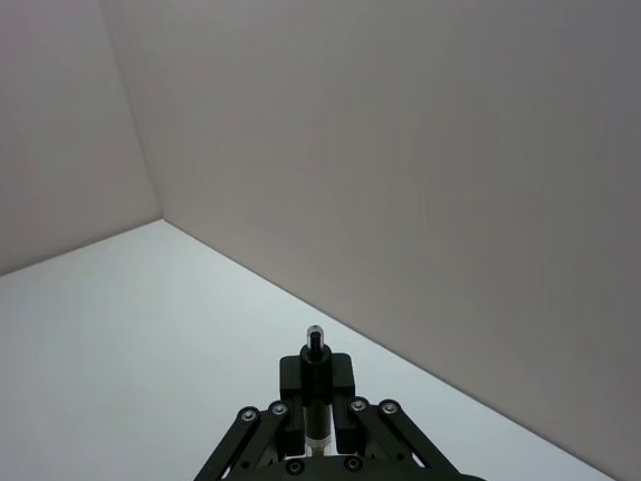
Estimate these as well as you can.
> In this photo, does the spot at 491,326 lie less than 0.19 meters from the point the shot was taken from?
no
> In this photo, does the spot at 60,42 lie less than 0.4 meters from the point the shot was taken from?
no
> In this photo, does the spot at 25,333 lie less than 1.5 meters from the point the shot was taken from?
yes
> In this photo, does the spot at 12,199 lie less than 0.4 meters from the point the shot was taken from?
no
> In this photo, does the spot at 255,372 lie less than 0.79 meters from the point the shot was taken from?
yes
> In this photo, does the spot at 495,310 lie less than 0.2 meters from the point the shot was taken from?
no
